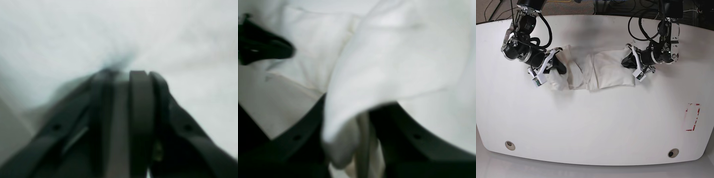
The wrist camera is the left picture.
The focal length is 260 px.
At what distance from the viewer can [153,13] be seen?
4.86 inches

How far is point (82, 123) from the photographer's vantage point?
0.09 m

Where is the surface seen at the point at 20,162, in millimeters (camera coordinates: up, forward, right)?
(-19, 67, -26)

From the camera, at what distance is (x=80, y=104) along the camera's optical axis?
0.304 feet

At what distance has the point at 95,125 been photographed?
87 mm

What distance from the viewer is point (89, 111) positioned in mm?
90

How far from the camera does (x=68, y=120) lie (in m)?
0.09

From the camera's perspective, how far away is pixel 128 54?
11.9cm

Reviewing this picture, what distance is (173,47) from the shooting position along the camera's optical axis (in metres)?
0.13

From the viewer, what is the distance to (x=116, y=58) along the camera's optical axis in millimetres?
117

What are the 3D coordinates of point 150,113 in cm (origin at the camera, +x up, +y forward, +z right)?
(-0.9, 9.0, 1.1)
